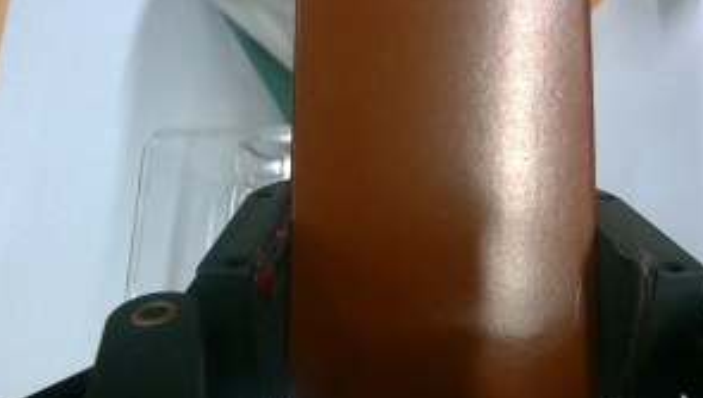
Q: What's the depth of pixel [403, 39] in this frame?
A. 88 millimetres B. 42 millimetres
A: A.
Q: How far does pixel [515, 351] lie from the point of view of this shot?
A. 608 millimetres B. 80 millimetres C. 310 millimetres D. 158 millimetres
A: B.
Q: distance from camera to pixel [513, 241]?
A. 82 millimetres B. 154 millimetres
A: A.
